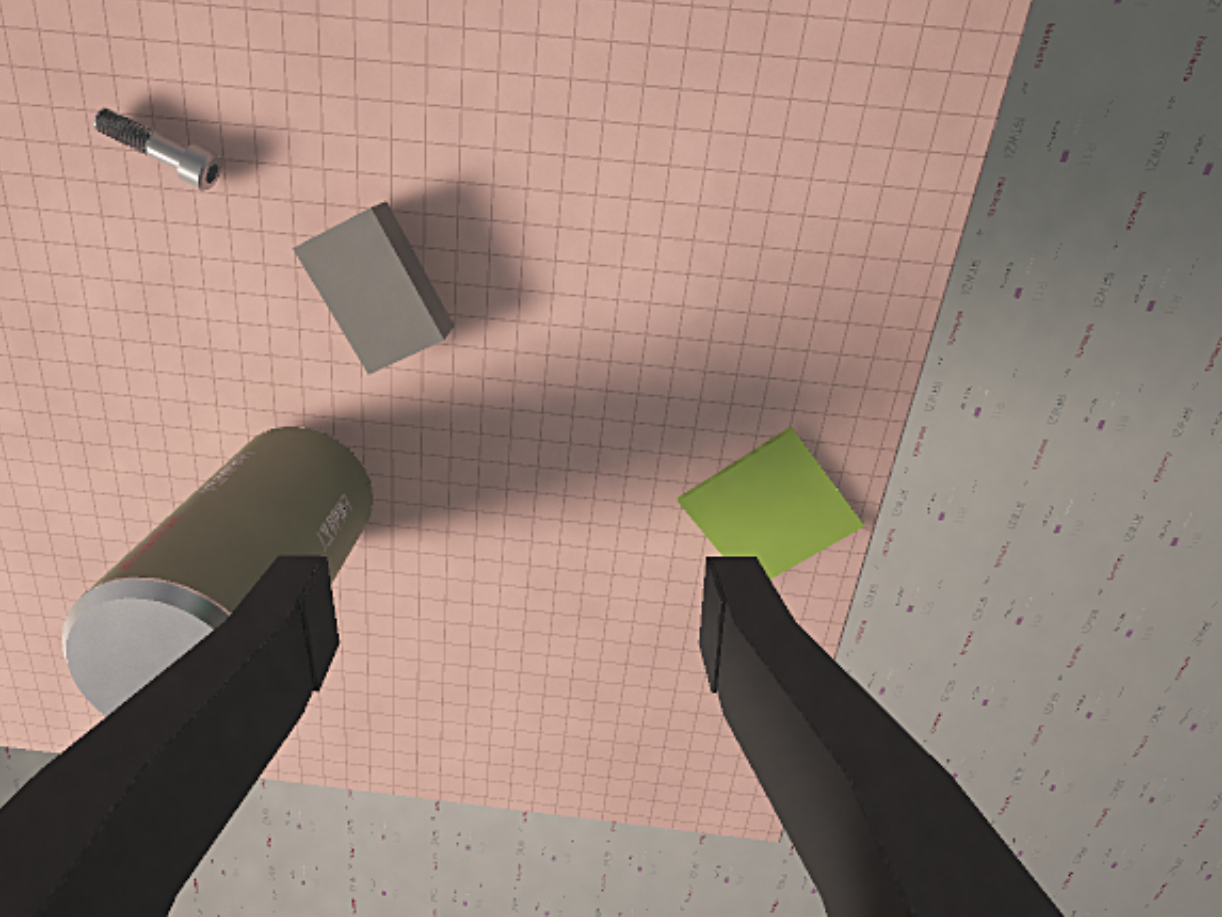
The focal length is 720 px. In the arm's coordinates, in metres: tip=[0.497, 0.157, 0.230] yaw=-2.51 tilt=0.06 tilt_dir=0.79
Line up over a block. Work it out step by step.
Block: at (376, 288)
Going straight down, the gripper lands at: (564, 352)
Offset right in the picture ≈ -0.071 m
Offset up in the picture ≈ 0.031 m
Picture right, in the arm's axes = (cos(yaw), sin(yaw)) = (cos(-2.51), sin(-2.51)) = (-0.807, -0.590)
Picture up, in the arm's axes = (-sin(yaw), cos(yaw)) = (0.590, -0.807)
Move = offset right · picture right + offset up · picture up = -0.071 · (-0.807, -0.590) + 0.031 · (0.590, -0.807) = (0.076, 0.017) m
Target = tip + move = (0.497, 0.157) + (0.076, 0.017) = (0.573, 0.174) m
Distance to move = √(0.076² + 0.017²) = 0.078 m
Lined up to begin with (within 0.02 m)? 0.078 ≥ 0.02, so no
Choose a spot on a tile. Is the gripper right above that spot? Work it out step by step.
Tile: at (773, 506)
Going straight down, the gripper lands at: (564, 352)
Offset right in the picture ≈ 0.094 m
Offset up in the picture ≈ -0.069 m
Picture right, in the arm's axes = (cos(yaw), sin(yaw)) = (cos(-2.51), sin(-2.51)) = (-0.807, -0.590)
Picture up, in the arm's axes = (-sin(yaw), cos(yaw)) = (0.590, -0.807)
Move = offset right · picture right + offset up · picture up = 0.094 · (-0.807, -0.590) + (-0.069) · (0.590, -0.807) = (-0.117, 0.000) m
Target = tip + move = (0.497, 0.157) + (-0.117, 0.000) = (0.380, 0.157) m
Distance to move = √((-0.117)² + 0.000²) = 0.117 m
Lined up (within 0.02 m)? 0.117 ≥ 0.02, so no
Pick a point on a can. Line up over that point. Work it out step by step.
Can: at (214, 557)
Going straight down, the gripper lands at: (564, 352)
Offset right in the picture ≈ -0.107 m
Offset up in the picture ≈ -0.038 m
Picture right, in the arm's axes = (cos(yaw), sin(yaw)) = (cos(-2.51), sin(-2.51)) = (-0.807, -0.590)
Picture up, in the arm's axes = (-sin(yaw), cos(yaw)) = (0.590, -0.807)
Move = offset right · picture right + offset up · picture up = -0.107 · (-0.807, -0.590) + (-0.038) · (0.590, -0.807) = (0.064, 0.094) m
Target = tip + move = (0.497, 0.157) + (0.064, 0.094) = (0.561, 0.251) m
Distance to move = √(0.064² + 0.094²) = 0.114 m
Lined up to begin with (within 0.02 m)? 0.114 ≥ 0.02, so no
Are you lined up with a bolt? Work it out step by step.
Bolt: at (163, 150)
Going straight down, the gripper lands at: (564, 352)
Offset right in the picture ≈ -0.151 m
Offset up in the picture ≈ 0.082 m
Picture right, in the arm's axes = (cos(yaw), sin(yaw)) = (cos(-2.51), sin(-2.51)) = (-0.807, -0.590)
Picture up, in the arm's axes = (-sin(yaw), cos(yaw)) = (0.590, -0.807)
Move = offset right · picture right + offset up · picture up = -0.151 · (-0.807, -0.590) + 0.082 · (0.590, -0.807) = (0.170, 0.023) m
Target = tip + move = (0.497, 0.157) + (0.170, 0.023) = (0.667, 0.180) m
Distance to move = √(0.170² + 0.023²) = 0.172 m
Lined up (within 0.02 m)? 0.172 ≥ 0.02, so no
